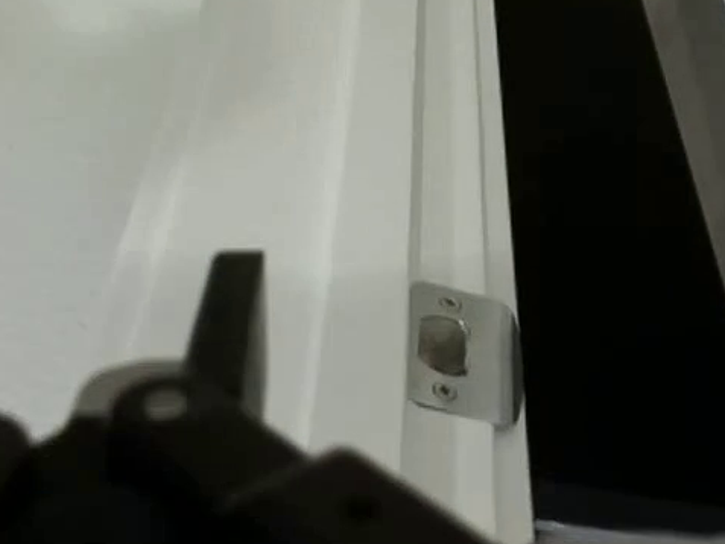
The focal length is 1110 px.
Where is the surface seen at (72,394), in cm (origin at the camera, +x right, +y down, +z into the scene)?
(-12.5, 5.2, 48.5)

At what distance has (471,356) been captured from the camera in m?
0.37

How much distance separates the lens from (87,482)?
113mm

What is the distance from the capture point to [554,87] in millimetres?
975

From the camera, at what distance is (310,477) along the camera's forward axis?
3.84 inches

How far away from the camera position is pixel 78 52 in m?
0.64

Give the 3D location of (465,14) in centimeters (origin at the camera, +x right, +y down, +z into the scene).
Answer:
(4.7, -11.9, 50.4)

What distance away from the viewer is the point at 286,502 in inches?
3.70

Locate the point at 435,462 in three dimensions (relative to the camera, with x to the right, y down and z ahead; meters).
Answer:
(0.022, 0.056, 0.338)

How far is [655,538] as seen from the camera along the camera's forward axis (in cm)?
76.6

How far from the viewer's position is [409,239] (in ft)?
1.26

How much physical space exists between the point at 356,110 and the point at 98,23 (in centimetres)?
29.5

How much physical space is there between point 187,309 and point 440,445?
0.294ft

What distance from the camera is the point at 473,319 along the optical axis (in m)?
0.38

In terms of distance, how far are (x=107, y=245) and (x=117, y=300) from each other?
0.639 feet

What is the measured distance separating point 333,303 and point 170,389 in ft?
0.80
